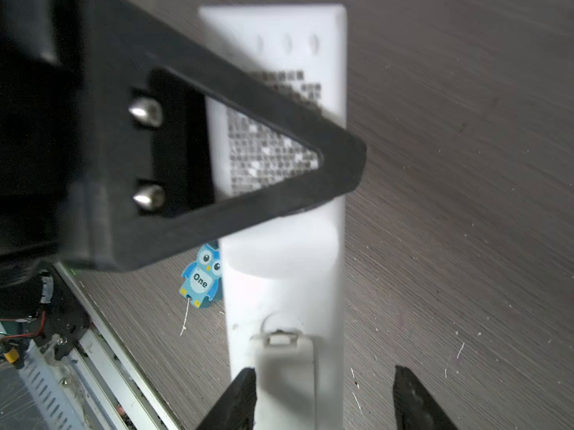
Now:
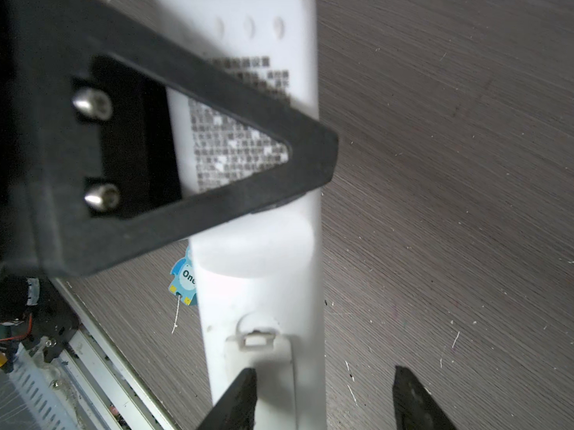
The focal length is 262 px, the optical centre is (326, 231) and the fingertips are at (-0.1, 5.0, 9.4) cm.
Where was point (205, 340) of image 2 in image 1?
[229, 339]
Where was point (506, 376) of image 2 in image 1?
[511, 389]
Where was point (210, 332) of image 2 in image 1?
[236, 330]
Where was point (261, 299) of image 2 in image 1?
[285, 300]
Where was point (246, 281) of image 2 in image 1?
[271, 282]
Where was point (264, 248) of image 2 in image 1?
[292, 253]
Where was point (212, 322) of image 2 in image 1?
[238, 320]
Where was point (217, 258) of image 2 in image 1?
[246, 259]
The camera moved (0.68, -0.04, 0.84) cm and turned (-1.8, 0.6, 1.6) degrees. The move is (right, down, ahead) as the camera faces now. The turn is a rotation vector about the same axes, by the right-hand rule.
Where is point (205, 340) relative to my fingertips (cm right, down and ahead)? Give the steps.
In image 1: (229, 339)
Lens distortion: small
Corrected for the turn = (229, 339) rotated by (1.8, -0.6, -1.6) degrees = (230, 333)
Disparity in x = 230 − 205 = 25 px
Pixels from centre = 230 − 326 = -96 px
Depth = (focal length × move right − pixels from centre × move ahead) / disparity = (262 × 0.68 − (-96) × 0.84) / 25 = (178.16 − (-80.64)) / 25 = 258.8 / 25 = 10.4 cm
Right of the camera ≈ -4.8 cm
Down from the camera ≈ 4.1 cm
From the fingertips = (right, down, depth) − fingertips = (-4.8, 4.1, 10.4) − (-0.1, 5.0, 9.4) = (-4.7, -0.9, 1.0) cm
Between the fingers? maybe
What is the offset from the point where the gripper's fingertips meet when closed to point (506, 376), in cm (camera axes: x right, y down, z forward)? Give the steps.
In image 1: (511, 389)
Lens distortion: small
Corrected for the turn = (511, 389) rotated by (1.8, -0.6, -1.6) degrees = (508, 372)
Disparity in y = 372 − 376 = -4 px, too small to triangulate
Depth by eye ≈ 25.1 cm
Right of the camera ≈ 17.4 cm
Down from the camera ≈ 13.1 cm
From the fingertips = (right, down, depth) − fingertips = (17.4, 13.1, 25.1) − (-0.1, 5.0, 9.4) = (17.5, 8.1, 15.7) cm
Between the fingers? no
